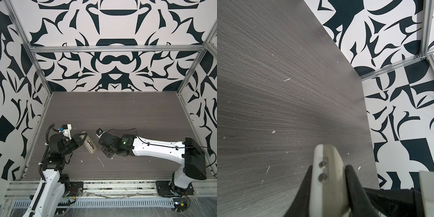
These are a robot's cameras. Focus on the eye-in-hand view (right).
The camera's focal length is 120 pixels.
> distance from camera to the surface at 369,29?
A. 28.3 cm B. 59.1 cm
B. 59.1 cm
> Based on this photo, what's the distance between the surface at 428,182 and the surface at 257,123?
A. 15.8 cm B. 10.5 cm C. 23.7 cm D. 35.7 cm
C. 23.7 cm
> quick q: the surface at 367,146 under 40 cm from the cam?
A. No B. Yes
A. No
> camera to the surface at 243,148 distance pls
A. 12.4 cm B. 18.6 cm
B. 18.6 cm
